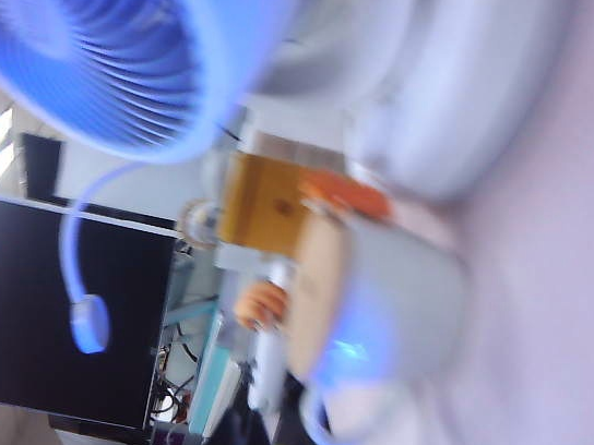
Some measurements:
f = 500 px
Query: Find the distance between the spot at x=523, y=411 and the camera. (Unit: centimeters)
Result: 21.2 centimeters
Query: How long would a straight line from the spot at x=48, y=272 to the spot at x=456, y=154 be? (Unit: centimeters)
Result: 66.6 centimeters
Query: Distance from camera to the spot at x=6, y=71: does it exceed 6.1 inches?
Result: yes
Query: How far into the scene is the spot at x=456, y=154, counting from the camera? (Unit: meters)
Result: 0.246 meters
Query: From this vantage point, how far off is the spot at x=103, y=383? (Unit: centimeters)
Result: 87.8 centimeters
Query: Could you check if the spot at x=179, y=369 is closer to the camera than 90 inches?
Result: yes
